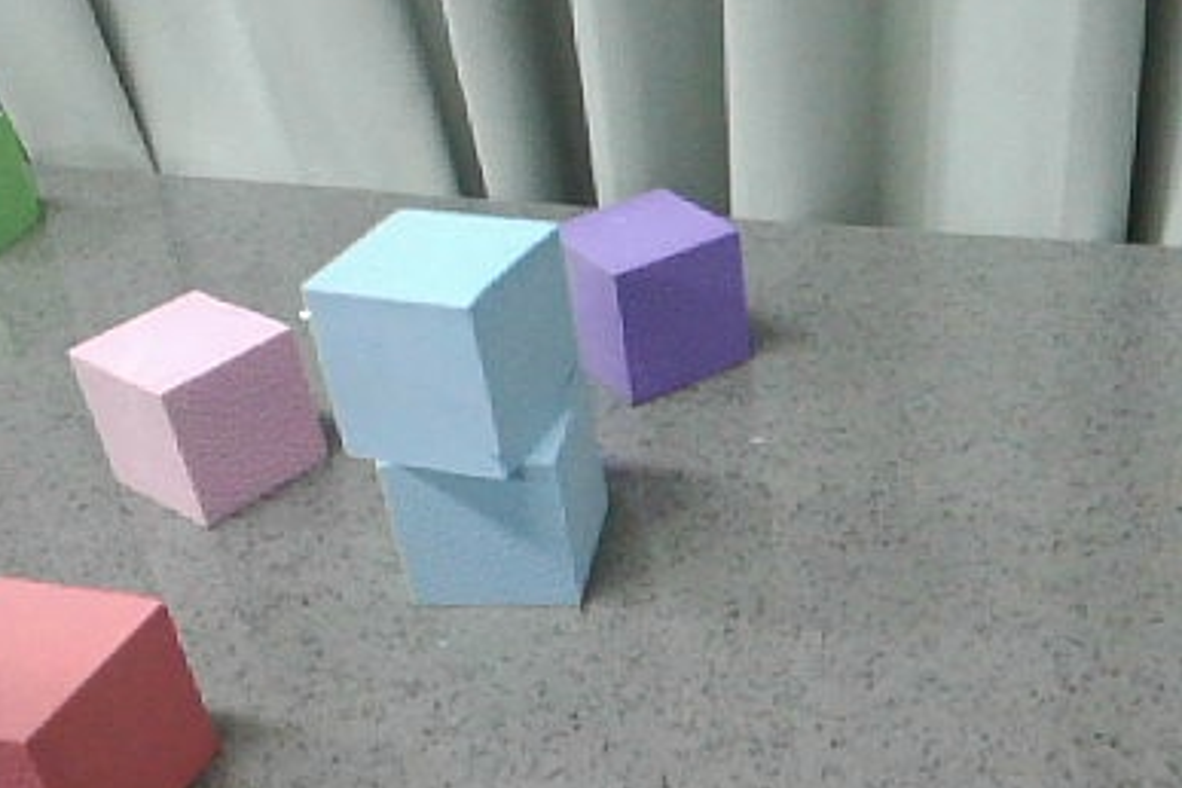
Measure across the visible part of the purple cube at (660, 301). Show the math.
Actual size ≈ 8.3 cm
Endpoints: (644, 195), (674, 388)
Size in the image = √((674 − 644)² + (388 − 195)²) = 195 px
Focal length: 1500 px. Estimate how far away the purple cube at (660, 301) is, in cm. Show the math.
Distance = focal length × actual size ÷ size in the image = 1500 × 8.3 ÷ 195 = 63.8 cm
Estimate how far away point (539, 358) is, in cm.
48.0
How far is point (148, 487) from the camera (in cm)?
58.9
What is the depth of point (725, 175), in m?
0.812
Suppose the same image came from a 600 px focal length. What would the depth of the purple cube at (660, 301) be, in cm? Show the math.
Distance = focal length × actual size ÷ size in the image = 600 × 8.3 ÷ 195 = 25.5 cm
